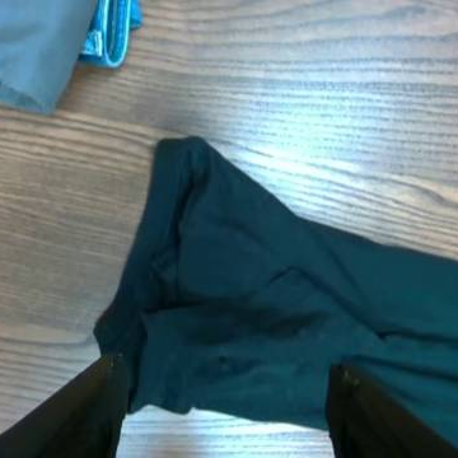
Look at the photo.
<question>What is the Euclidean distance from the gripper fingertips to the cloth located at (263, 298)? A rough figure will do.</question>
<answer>About 22 cm.</answer>
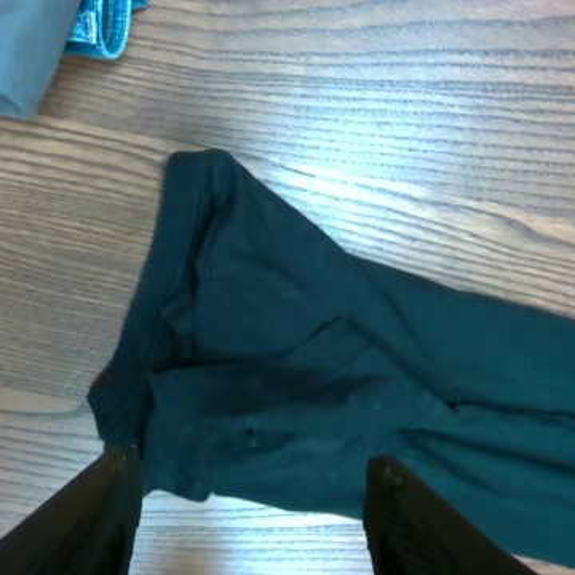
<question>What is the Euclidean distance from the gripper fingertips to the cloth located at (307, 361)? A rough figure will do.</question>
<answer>About 21 cm.</answer>
